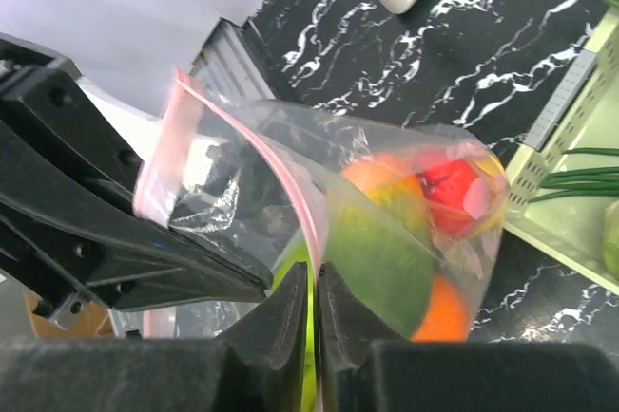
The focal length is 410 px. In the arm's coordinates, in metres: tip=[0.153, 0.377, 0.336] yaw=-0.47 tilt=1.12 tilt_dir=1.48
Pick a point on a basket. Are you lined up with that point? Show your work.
Basket: pixel (611, 107)
Spot straight below the gripper: (509, 264)
Gap right in the picture ≈ 0.093 m
Gap up in the picture ≈ 0.136 m
Picture right, in the arm's axes = (cos(yaw), sin(yaw)) = (cos(-0.47), sin(-0.47)) = (0.892, -0.453)
Picture up, in the arm's axes = (-sin(yaw), cos(yaw)) = (0.453, 0.892)
Move = gap right · picture right + gap up · picture up = 0.093 · (0.892, -0.453) + 0.136 · (0.453, 0.892) = (0.145, 0.079) m
Goal = tip + move = (0.153, 0.377) + (0.145, 0.079) = (0.298, 0.456) m
Length of the move = √(0.145² + 0.079²) = 0.165 m
Lined up (within 0.02 m)? 0.165 ≥ 0.02, so no
